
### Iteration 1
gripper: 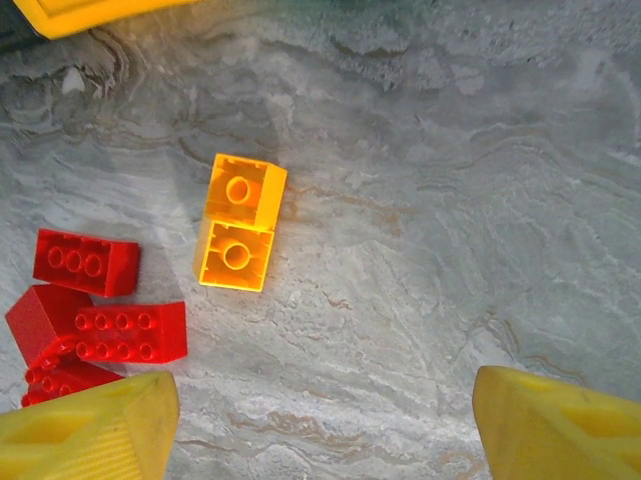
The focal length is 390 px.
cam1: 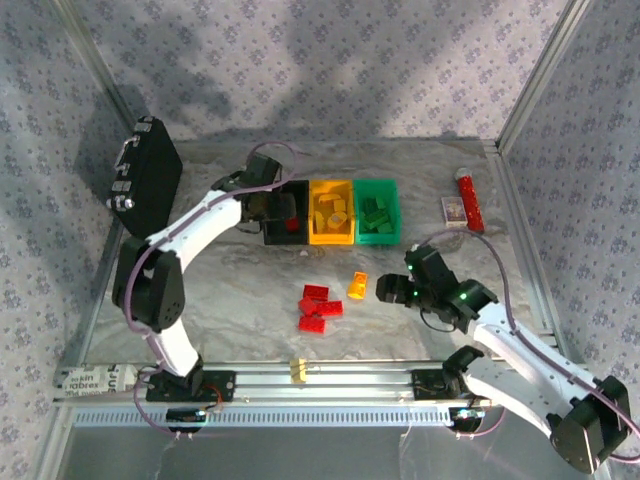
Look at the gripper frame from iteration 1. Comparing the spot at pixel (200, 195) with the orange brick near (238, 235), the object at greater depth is the spot at pixel (200, 195).

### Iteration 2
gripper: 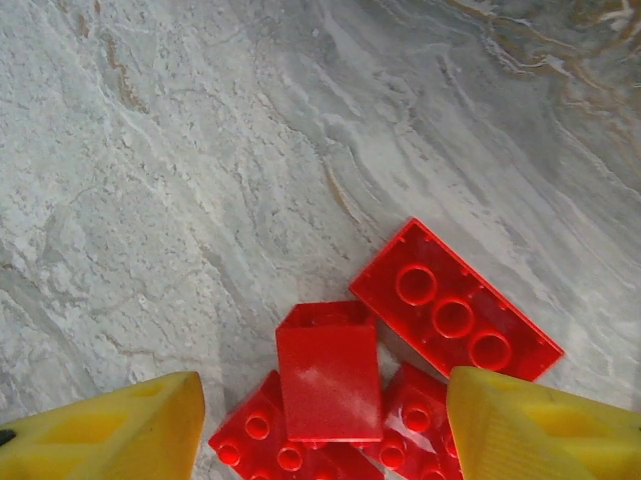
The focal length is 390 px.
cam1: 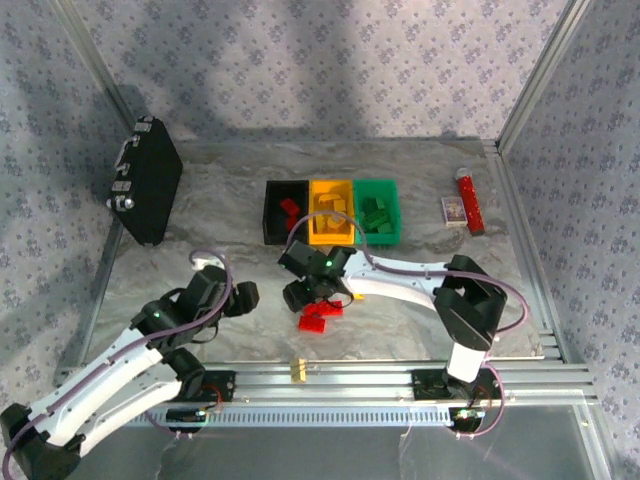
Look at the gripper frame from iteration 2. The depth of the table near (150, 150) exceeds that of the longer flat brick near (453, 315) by 3.0 cm.
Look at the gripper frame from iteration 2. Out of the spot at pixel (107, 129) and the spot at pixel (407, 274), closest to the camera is the spot at pixel (407, 274).
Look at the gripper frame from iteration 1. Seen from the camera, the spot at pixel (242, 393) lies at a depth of 21.0 cm.
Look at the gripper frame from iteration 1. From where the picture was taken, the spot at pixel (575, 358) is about 15.6 cm away.
